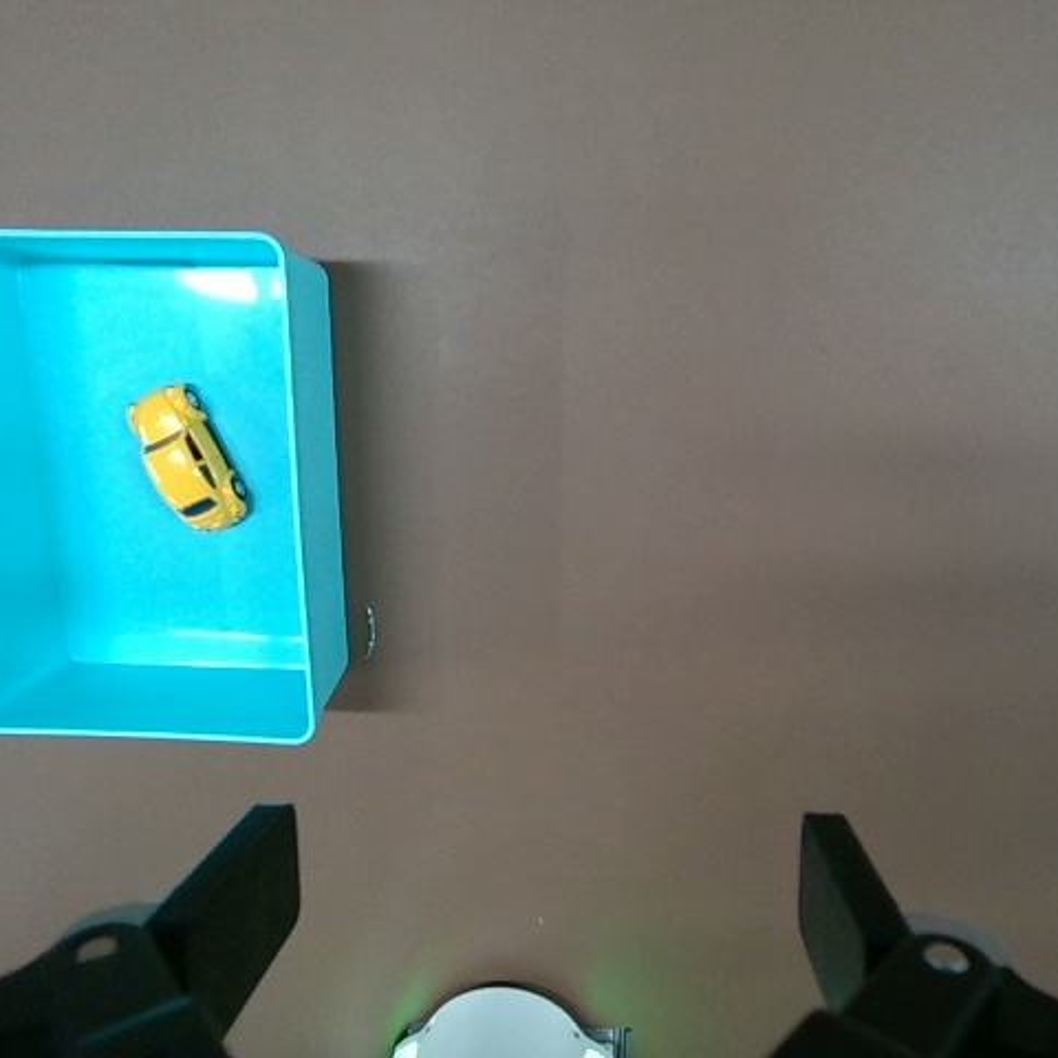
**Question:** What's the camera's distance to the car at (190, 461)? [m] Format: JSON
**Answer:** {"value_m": 0.588}

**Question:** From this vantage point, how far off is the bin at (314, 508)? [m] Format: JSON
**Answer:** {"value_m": 0.561}

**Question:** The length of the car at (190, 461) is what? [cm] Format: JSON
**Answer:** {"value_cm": 10.4}

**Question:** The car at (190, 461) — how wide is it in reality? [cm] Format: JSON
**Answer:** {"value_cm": 5.1}

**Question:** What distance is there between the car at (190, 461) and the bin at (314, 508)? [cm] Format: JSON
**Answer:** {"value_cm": 10.5}

